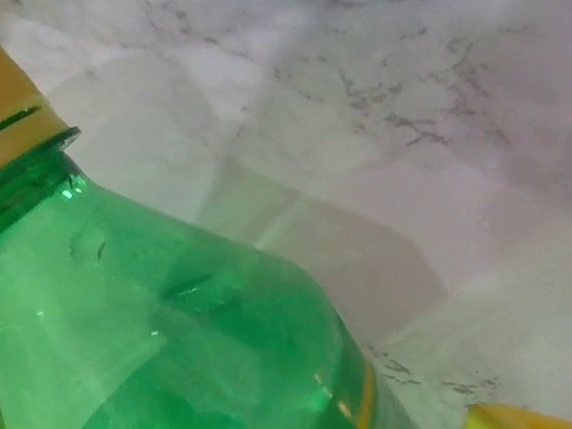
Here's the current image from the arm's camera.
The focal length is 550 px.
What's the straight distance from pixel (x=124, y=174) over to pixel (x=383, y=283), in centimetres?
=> 5.8 centimetres
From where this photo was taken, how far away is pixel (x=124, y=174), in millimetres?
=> 104 millimetres
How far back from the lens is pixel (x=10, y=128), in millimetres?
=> 74 millimetres
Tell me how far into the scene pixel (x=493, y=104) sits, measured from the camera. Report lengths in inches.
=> 4.4 inches
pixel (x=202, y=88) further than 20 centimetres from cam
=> no
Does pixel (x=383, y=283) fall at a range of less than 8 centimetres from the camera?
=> no
